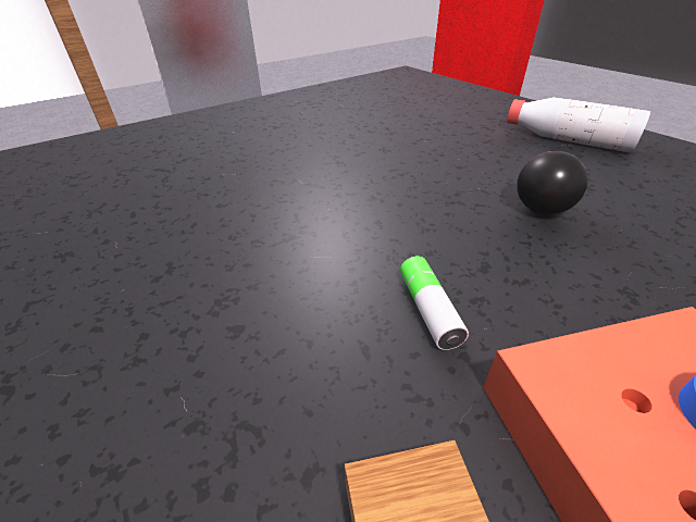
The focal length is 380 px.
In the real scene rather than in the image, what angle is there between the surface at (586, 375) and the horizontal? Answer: Approx. 0 degrees.
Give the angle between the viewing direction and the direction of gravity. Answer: Approx. 50 degrees.
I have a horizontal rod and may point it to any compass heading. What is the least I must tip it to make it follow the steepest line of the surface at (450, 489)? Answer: Approx. 0 degrees.
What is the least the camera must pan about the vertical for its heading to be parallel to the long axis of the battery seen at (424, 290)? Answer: Approx. 12 degrees.
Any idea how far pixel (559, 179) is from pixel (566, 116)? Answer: Approx. 197 mm.
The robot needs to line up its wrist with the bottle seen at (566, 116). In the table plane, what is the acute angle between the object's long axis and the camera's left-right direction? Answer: Approx. 33 degrees.
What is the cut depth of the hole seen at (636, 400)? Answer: Approx. 8 mm.
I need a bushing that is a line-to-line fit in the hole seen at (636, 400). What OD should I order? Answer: Approx. 12 mm.
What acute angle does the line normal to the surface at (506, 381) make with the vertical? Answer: Approx. 90 degrees.
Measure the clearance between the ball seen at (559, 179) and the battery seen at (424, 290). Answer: Approx. 128 mm.
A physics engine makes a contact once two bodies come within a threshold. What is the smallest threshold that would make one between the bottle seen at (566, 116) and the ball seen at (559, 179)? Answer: Approx. 142 mm.
